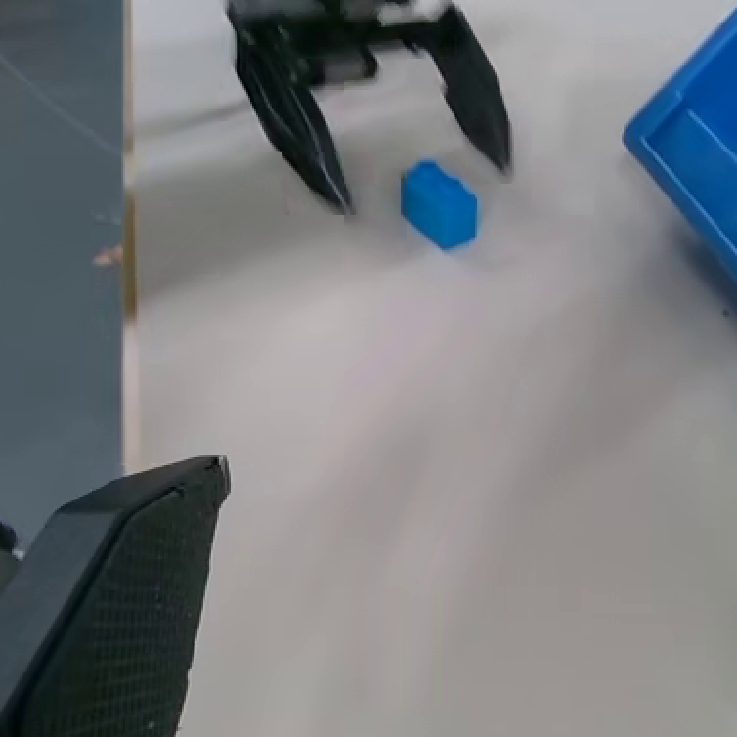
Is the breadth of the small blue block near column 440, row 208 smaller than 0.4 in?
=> Nope.
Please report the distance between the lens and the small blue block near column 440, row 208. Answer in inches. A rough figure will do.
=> 11 in.
